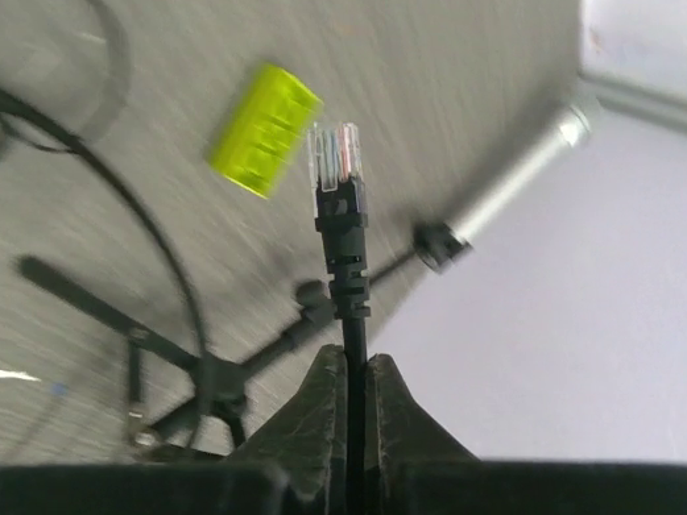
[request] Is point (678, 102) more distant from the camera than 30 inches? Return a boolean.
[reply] false
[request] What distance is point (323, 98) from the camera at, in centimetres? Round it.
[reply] The estimated depth of point (323, 98) from the camera is 36 centimetres.
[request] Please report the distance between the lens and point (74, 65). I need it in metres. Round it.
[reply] Point (74, 65) lies at roughly 0.24 metres from the camera.
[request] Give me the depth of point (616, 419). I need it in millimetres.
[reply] The range from the camera to point (616, 419) is 478 millimetres.
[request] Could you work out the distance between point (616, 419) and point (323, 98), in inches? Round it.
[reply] The straight-line distance between point (616, 419) and point (323, 98) is 14 inches.
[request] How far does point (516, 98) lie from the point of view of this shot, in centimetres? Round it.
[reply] The distance from the camera to point (516, 98) is 55 centimetres.
